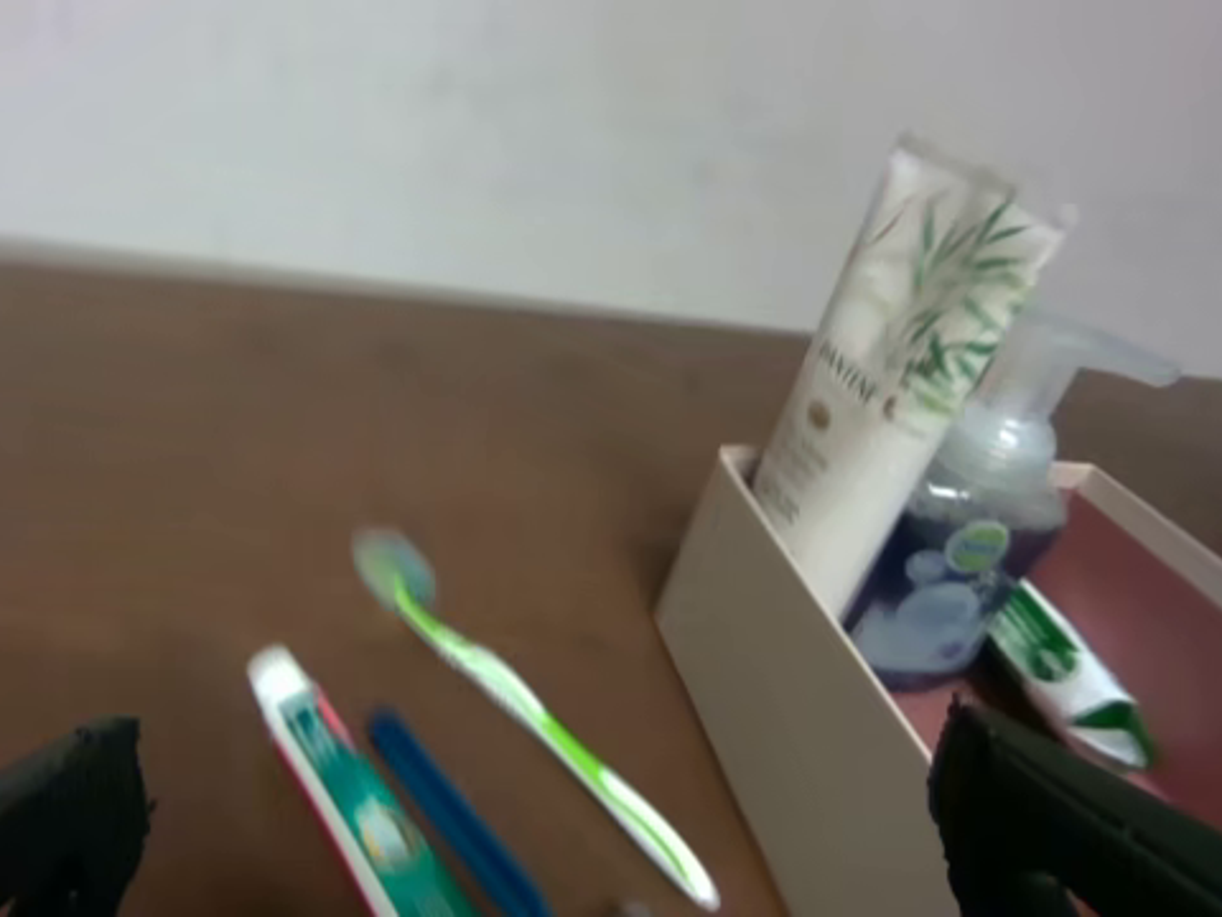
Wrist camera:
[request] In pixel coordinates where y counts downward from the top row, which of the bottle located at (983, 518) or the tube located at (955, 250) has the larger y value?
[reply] the bottle
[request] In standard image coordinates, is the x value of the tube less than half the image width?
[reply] no
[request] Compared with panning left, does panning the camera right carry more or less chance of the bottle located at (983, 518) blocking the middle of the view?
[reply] more
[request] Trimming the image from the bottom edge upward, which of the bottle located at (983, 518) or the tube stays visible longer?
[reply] the tube
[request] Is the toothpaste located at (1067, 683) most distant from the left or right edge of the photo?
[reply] left
